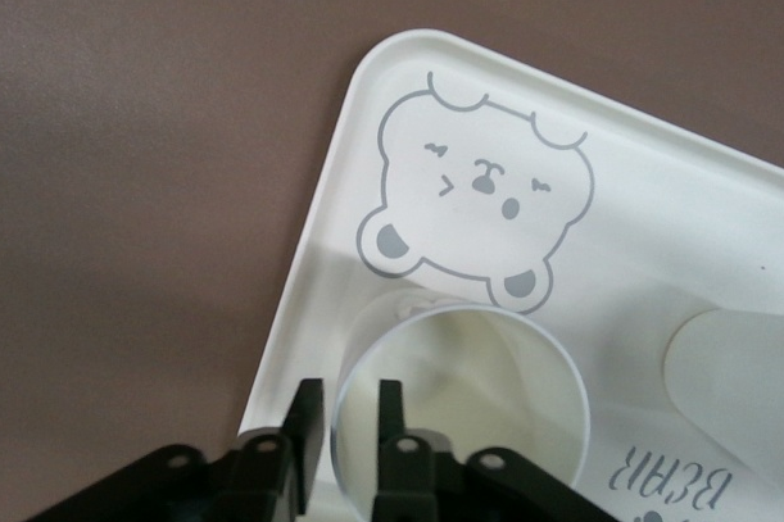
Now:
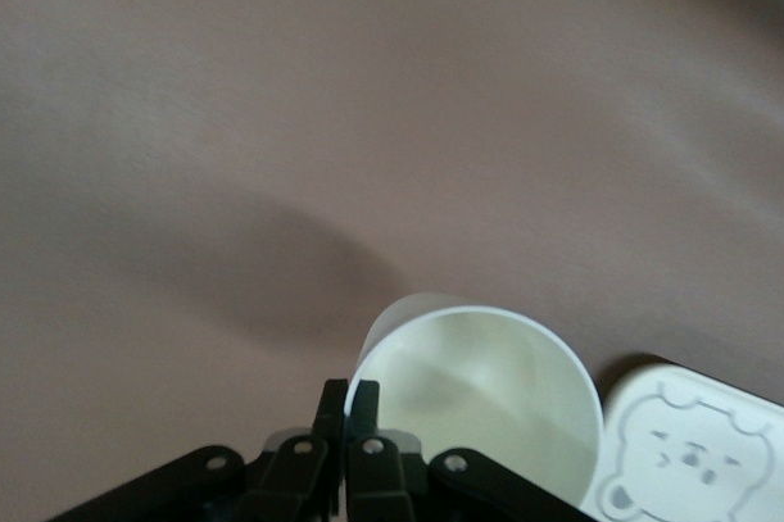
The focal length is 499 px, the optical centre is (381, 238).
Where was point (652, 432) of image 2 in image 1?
[426, 146]
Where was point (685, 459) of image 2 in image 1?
[477, 185]
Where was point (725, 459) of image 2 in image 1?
[530, 183]
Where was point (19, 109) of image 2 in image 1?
out of view
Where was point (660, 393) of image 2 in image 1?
[429, 87]
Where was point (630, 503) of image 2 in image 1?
[405, 250]
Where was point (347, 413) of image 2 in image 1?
on the gripper
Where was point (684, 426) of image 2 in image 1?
[469, 136]
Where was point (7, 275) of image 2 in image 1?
out of view
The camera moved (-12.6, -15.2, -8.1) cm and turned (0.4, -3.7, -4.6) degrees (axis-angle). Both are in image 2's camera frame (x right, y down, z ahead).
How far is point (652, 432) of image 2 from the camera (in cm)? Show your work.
In image 1: (426, 146)
Lens distortion: small
With the camera's turn undone = (426, 146) rotated by (-0.4, 3.7, 4.6) degrees = (466, 154)
Disparity in y = 154 − 432 = -278 px
Pixels from centre = 154 − 238 = -84 px
Depth = (focal length × move down − pixels from centre × move ahead) ÷ disparity = (499 × (-15.2) − (-84) × (-8.1)) ÷ (-278) = (-7584.8 − 680.4) ÷ (-278) = -8265.2 ÷ (-278) = 29.7 cm
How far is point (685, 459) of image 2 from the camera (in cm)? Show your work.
In image 1: (477, 185)
Lens distortion: small
With the camera's turn undone = (477, 185) rotated by (-0.4, 3.7, 4.6) degrees = (515, 197)
Disparity in y = 197 − 459 = -262 px
Pixels from centre = 197 − 238 = -41 px
Depth = (focal length × move down − pixels from centre × move ahead) ÷ disparity = (499 × (-15.2) − (-41) × (-8.1)) ÷ (-262) = (-7584.8 − 332.1) ÷ (-262) = -7916.9 ÷ (-262) = 30.2 cm
